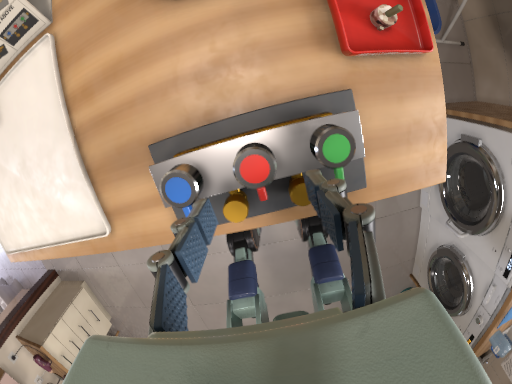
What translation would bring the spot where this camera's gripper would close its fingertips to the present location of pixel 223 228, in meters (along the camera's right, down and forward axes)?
(-0.054, 0.046, 0.200)

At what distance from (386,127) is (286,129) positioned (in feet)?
0.584

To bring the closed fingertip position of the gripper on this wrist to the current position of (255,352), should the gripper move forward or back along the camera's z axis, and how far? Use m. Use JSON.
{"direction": "back", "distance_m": 0.132}

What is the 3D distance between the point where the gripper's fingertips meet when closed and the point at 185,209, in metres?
0.099

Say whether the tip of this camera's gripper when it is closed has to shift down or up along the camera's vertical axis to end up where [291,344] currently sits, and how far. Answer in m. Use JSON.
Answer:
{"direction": "down", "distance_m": 0.017}

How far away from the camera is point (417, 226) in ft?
4.413

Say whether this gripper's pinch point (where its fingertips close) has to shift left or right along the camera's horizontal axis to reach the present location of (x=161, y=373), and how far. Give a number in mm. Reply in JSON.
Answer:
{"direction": "left", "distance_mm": 22}

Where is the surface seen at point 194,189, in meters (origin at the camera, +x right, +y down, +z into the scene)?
(-0.061, -0.002, 0.227)

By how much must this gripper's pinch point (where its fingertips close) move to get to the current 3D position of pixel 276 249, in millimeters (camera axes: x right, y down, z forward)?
(123, 338, 1229)

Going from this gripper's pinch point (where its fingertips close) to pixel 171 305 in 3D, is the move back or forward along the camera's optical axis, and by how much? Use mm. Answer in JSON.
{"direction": "back", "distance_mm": 80}

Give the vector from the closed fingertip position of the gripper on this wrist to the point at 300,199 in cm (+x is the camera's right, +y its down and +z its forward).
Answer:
(5.4, -0.3, 12.5)

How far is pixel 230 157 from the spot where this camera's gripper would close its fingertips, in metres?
0.103

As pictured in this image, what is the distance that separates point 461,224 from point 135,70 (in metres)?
1.325

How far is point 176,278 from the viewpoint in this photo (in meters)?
0.117

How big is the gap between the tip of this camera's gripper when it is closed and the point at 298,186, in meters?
0.130

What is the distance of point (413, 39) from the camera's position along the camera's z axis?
248mm

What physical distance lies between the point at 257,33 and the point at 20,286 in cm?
365.1

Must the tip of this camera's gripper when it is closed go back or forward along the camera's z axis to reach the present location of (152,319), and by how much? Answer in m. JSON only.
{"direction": "back", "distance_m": 0.095}

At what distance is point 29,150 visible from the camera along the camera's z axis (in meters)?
0.313

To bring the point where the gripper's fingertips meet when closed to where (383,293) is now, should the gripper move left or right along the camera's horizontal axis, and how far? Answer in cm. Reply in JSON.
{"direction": "right", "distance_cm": 4.1}
